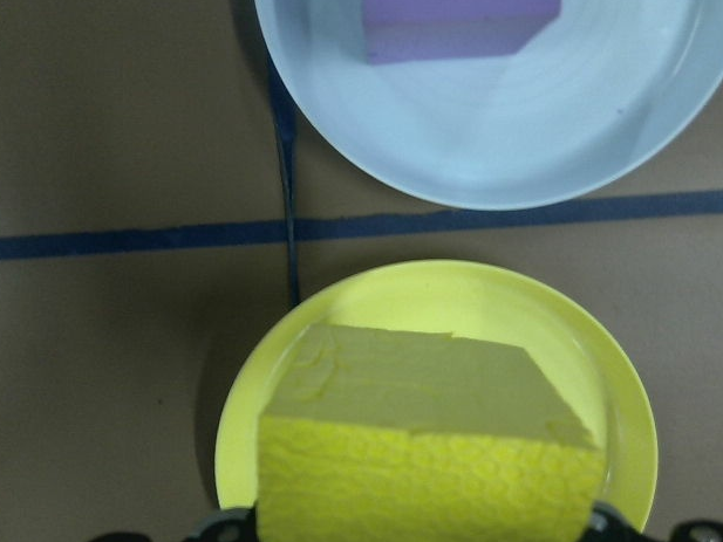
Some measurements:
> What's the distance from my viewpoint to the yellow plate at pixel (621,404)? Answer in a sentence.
It's roughly 23.4 centimeters from the lens.
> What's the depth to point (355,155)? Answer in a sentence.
It's about 21.0 centimeters away.
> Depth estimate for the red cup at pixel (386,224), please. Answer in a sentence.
I can't find the red cup in this picture.
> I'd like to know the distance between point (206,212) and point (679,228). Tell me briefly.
approx 20.1 centimeters
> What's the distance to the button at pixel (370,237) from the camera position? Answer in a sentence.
This image doesn't seem to have a button in it.
